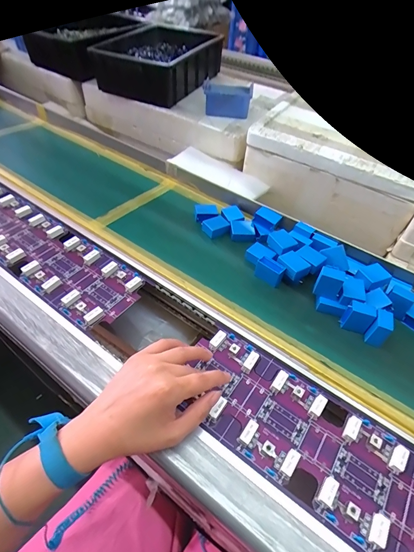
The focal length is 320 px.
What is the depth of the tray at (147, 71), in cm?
70.4
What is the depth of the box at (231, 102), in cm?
65.5
